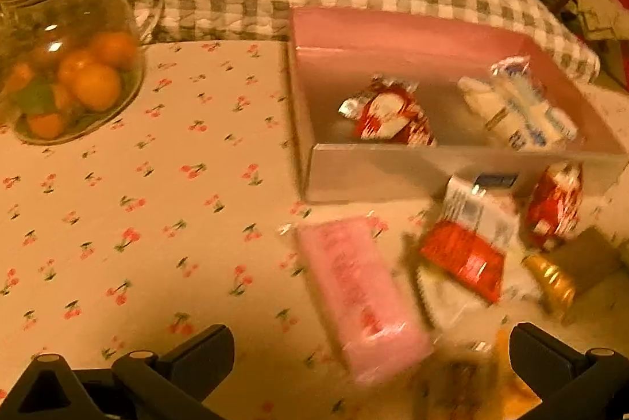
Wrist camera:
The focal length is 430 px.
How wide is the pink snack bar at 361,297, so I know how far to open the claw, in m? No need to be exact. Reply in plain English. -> A gripper closing on the pink snack bar at 361,297 needs an opening of about 0.04 m.
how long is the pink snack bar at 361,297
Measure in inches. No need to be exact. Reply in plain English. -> End to end, the pink snack bar at 361,297 spans about 3 in.
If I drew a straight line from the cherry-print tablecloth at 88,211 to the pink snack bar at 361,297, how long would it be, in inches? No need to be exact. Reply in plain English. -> The direct distance between the cherry-print tablecloth at 88,211 and the pink snack bar at 361,297 works out to 7 in.
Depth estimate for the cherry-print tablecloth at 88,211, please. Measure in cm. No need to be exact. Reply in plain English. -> From the viewpoint of this photo, the cherry-print tablecloth at 88,211 is 23 cm away.
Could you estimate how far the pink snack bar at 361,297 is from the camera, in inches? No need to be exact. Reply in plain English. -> The pink snack bar at 361,297 has a depth from the camera of 8 in.
